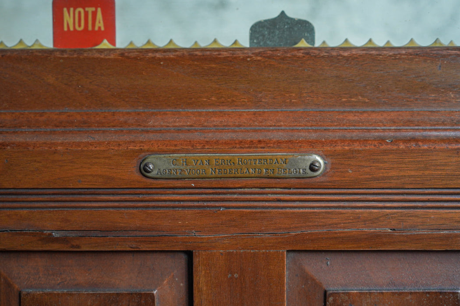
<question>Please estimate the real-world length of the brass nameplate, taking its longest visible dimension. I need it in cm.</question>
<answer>9.4 centimeters</answer>
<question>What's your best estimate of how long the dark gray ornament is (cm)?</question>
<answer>3.6 centimeters</answer>
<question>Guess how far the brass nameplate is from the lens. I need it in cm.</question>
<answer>21.4 centimeters</answer>
